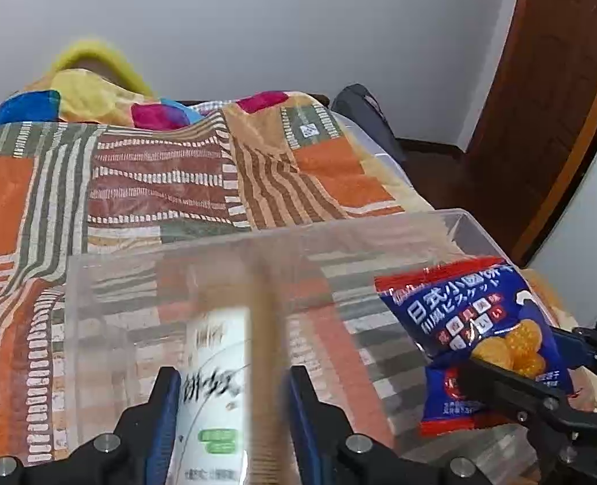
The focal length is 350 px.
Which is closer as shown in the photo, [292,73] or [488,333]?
[488,333]

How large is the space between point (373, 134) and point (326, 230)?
4.629 feet

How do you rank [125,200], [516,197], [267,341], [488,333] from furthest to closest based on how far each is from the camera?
1. [516,197]
2. [125,200]
3. [488,333]
4. [267,341]

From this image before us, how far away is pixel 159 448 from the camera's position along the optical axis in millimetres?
70

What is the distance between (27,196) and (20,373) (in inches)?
12.19

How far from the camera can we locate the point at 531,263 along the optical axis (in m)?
1.123

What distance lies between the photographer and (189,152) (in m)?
0.452

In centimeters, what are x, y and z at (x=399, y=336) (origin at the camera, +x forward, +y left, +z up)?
(23.0, -7.1, -6.2)

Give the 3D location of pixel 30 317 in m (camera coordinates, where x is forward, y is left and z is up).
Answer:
(0.189, 0.184, -0.048)

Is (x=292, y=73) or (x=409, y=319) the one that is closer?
(x=409, y=319)

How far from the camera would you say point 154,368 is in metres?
0.180

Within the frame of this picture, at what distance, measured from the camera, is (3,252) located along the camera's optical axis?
0.310 m

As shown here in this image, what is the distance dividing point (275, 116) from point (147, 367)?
50.2cm

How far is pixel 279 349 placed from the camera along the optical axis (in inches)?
4.04

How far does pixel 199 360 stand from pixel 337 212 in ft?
1.249

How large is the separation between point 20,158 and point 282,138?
42.0 cm

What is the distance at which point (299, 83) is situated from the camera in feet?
4.883

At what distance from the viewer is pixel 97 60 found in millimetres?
1044

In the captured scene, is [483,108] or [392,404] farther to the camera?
[483,108]

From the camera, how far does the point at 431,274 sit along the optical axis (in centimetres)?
17.9

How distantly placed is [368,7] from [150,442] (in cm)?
171.2

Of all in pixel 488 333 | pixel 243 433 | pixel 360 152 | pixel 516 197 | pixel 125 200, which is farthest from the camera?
pixel 516 197

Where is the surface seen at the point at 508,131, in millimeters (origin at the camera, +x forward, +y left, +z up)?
(1702, -1230, 664)
